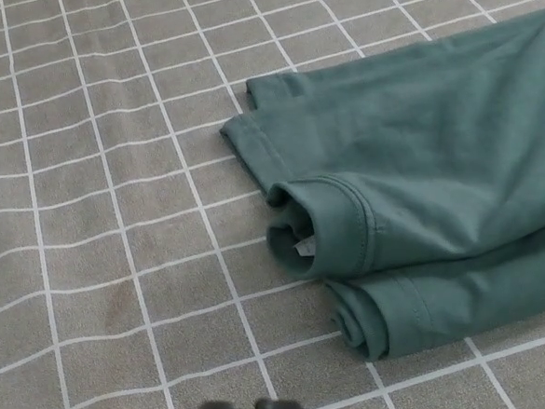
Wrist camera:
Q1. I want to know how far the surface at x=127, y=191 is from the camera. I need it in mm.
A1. About 510 millimetres from the camera.

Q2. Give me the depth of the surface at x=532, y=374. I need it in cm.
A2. Somewhere near 38.4 centimetres.

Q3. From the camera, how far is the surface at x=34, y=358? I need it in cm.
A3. Around 41.7 centimetres.

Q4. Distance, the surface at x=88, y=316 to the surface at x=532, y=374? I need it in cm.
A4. It comes to 22.2 centimetres.

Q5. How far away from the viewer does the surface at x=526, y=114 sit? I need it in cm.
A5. I'd estimate 46.4 centimetres.

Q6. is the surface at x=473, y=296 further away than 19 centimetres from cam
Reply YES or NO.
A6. YES

